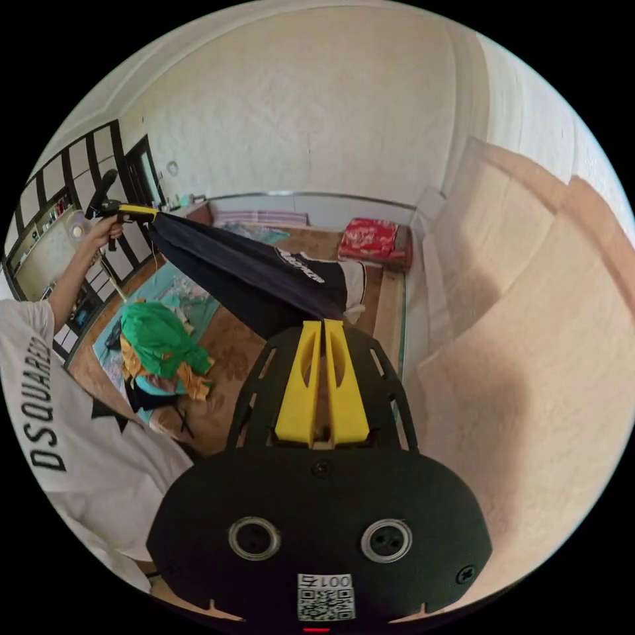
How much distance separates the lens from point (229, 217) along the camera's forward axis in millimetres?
2094

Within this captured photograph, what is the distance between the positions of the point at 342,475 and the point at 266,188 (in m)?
2.37

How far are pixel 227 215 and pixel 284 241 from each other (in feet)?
3.81

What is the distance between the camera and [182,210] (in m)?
1.85

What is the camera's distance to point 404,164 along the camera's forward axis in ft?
3.78

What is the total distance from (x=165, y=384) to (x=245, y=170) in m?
2.20

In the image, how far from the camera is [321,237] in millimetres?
1757

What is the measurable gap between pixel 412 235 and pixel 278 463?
176.9cm

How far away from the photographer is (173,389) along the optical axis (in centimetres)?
74.1

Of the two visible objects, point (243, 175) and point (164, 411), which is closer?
point (164, 411)

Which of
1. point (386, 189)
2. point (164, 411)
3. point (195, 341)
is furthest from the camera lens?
point (386, 189)

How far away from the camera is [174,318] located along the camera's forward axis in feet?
3.23

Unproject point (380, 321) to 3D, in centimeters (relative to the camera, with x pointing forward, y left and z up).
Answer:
(108.5, -36.4, 2.0)

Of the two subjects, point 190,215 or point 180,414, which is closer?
point 180,414

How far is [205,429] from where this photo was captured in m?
0.71

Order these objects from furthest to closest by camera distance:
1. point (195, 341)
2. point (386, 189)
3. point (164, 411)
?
point (386, 189)
point (195, 341)
point (164, 411)

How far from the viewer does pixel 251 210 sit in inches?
78.17

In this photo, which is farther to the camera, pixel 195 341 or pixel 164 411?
pixel 195 341

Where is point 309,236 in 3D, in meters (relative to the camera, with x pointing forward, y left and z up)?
(1.780, 0.110, 0.895)

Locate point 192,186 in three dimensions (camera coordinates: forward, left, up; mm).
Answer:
(1821, 1798, 1940)

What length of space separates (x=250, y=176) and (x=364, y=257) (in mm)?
1641

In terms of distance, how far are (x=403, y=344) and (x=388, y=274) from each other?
2.095 ft

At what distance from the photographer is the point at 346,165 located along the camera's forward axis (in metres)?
1.33
